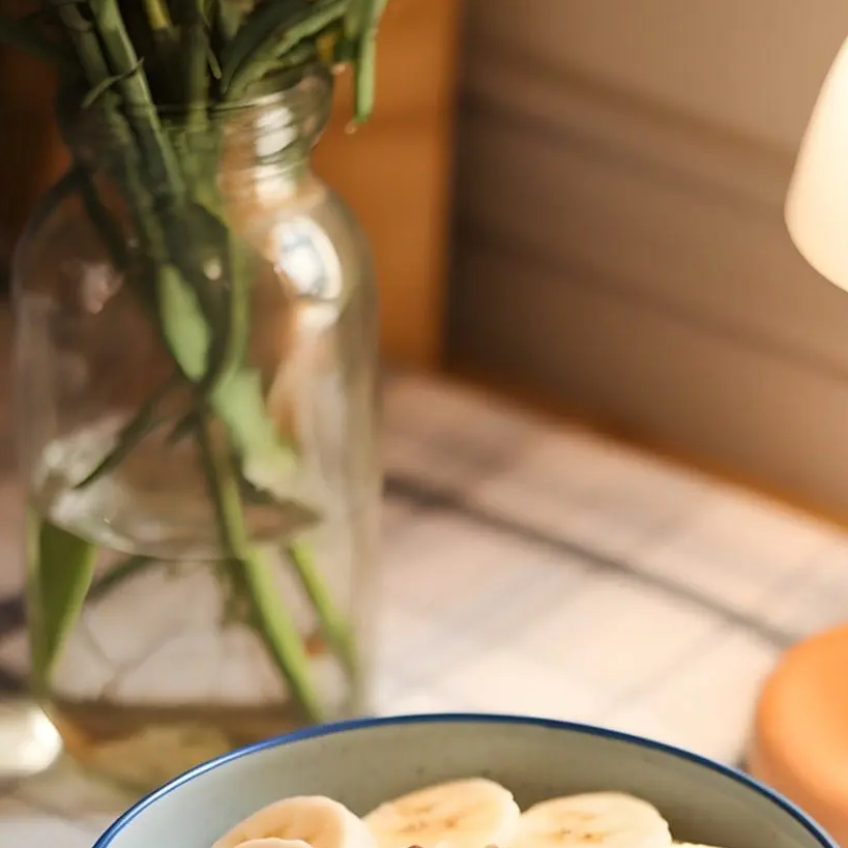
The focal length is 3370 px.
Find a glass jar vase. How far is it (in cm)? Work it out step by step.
Pixel: (195, 434)
Opposite edges: (188, 763), (201, 111)
Size in pixels = √((201 − 188)² + (763 − 111)²) = 652 px
True size ≈ 15.1 cm
Distance = focal length × true size ÷ size in pixels = 3370 × 15.1 ÷ 652 = 78.0 cm
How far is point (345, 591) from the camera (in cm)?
80.8
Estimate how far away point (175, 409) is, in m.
0.763
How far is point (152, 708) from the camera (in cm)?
80.2
